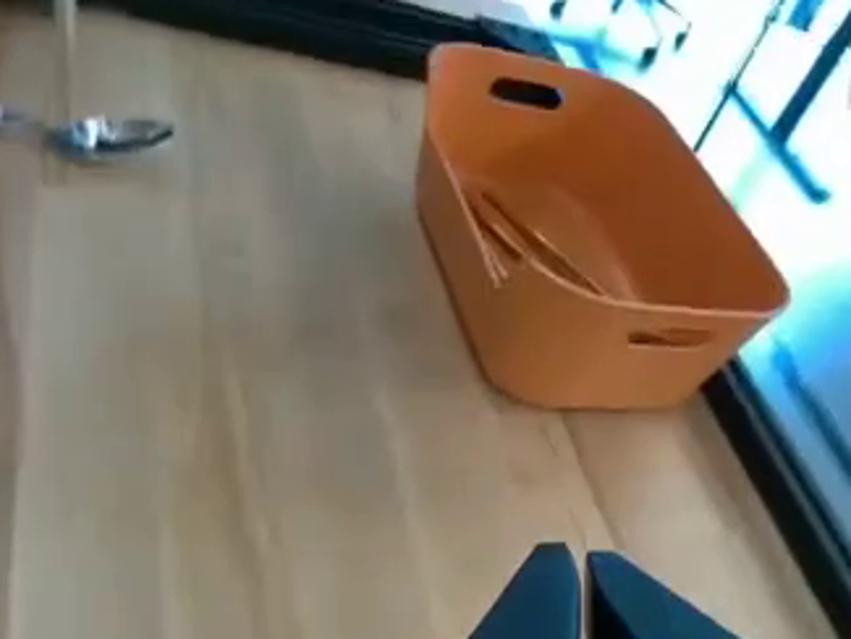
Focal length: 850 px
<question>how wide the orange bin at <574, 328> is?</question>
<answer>Best guess: 22.2 cm.</answer>
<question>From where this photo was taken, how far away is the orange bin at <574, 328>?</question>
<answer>The depth is 35.3 cm.</answer>
